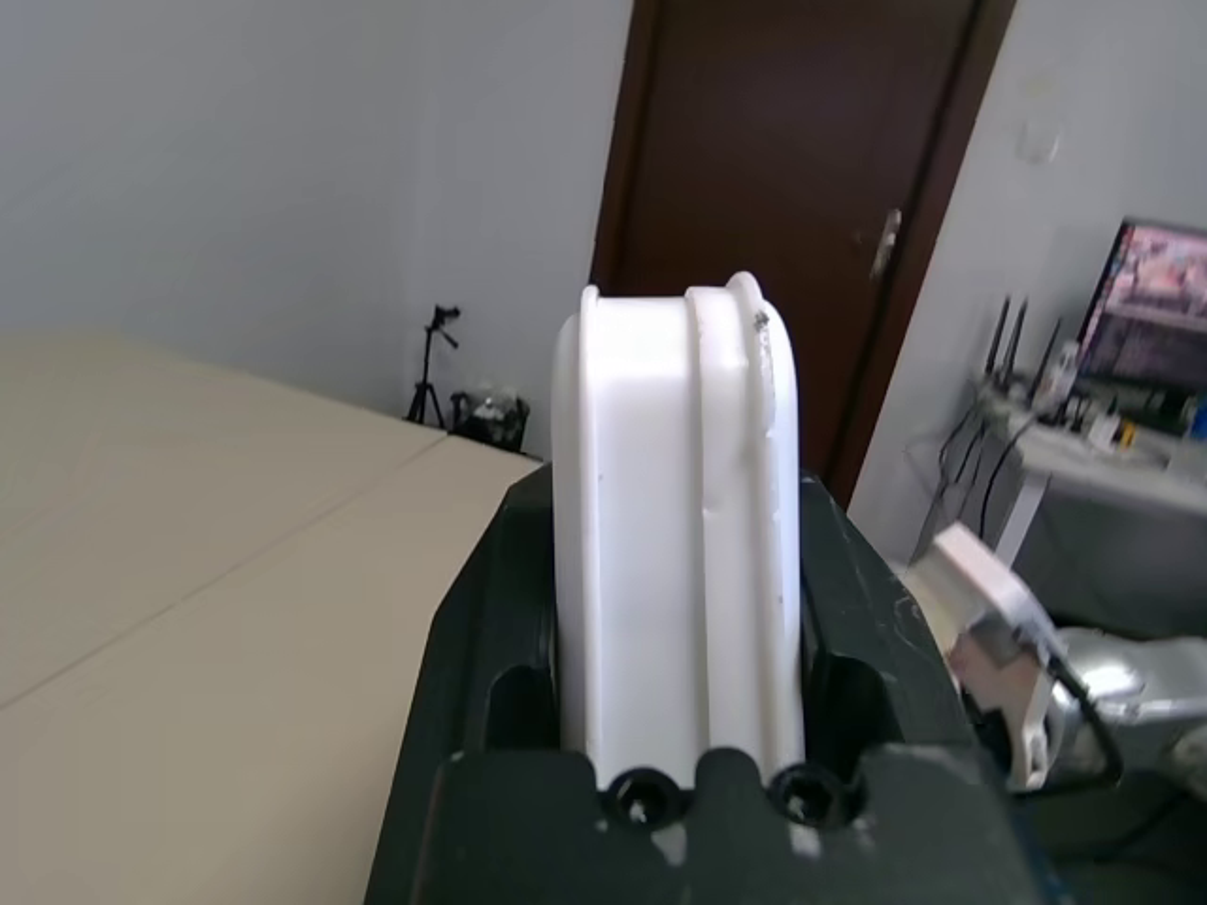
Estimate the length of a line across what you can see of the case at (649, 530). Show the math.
Real size ~ 2.8 cm
Endpoints: (555, 533), (797, 526)
Size in pixels = sqrt((797 - 555)**2 + (533 - 526)**2) = 242 px
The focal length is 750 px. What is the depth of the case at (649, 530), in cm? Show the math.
Distance = focal length * real size / size in pixels = 750 * 2.8 / 242 = 8.7 cm
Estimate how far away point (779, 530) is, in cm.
8.3
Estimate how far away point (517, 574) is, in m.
0.09
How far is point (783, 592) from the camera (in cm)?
8.2
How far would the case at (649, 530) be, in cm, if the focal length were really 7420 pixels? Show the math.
Distance = focal length * real size / size in pixels = 7420 * 2.8 / 242 = 85.9 cm
